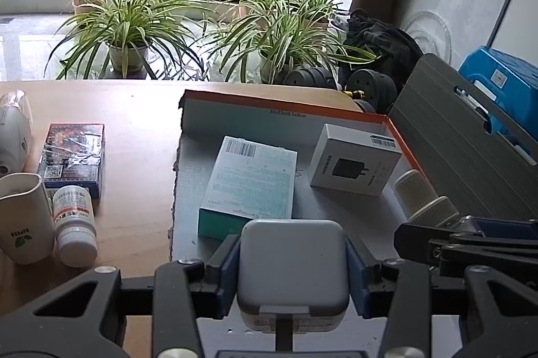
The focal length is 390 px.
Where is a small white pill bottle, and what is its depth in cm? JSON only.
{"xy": [75, 225], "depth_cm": 23.3}
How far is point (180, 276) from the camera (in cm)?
9.5
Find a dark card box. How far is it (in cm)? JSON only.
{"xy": [72, 153], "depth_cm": 30.3}
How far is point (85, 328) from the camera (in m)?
0.06
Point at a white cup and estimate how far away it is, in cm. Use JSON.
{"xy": [18, 222], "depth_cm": 20.1}
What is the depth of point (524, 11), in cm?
107.0
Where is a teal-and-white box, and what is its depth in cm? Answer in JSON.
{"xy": [251, 189], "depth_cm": 30.5}
